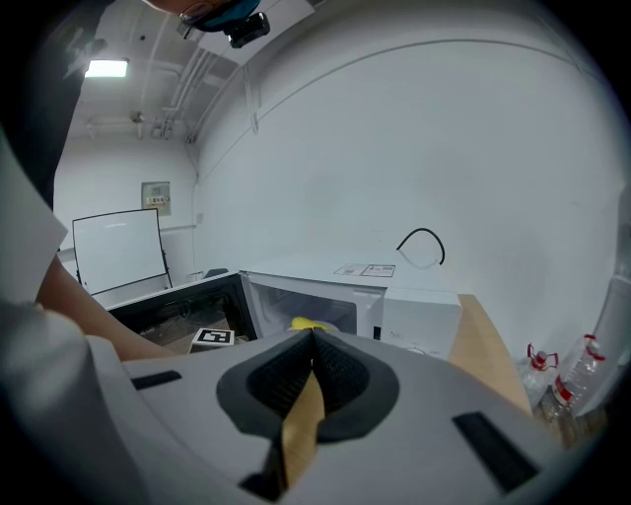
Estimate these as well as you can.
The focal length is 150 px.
1. Give the depth of the spot at pixel <437, 220> relative to the camera. A rough figure will do.
499 mm
2. Give the depth of the spot at pixel <223, 226> relative to the camera. A rough figure will do.
1478 mm
3. Give the depth of the spot at pixel <278, 245> relative to the camera. A rough figure will do.
1023 mm
